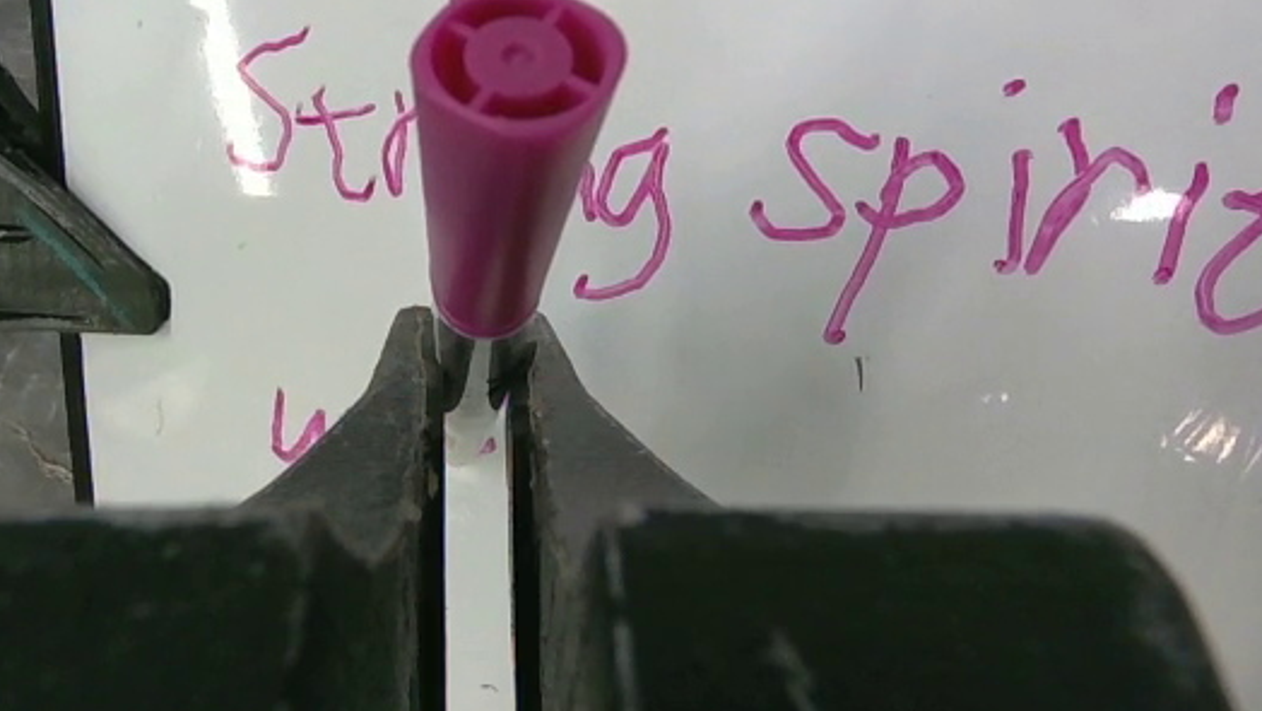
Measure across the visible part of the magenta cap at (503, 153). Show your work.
Actual span ≈ 1.3 cm
Endpoints: (416, 121), (579, 182)
Apparent span = √((579 − 416)² + (182 − 121)²) = 174 px
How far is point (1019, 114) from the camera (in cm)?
15.6
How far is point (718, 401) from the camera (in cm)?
18.5
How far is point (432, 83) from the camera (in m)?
0.059
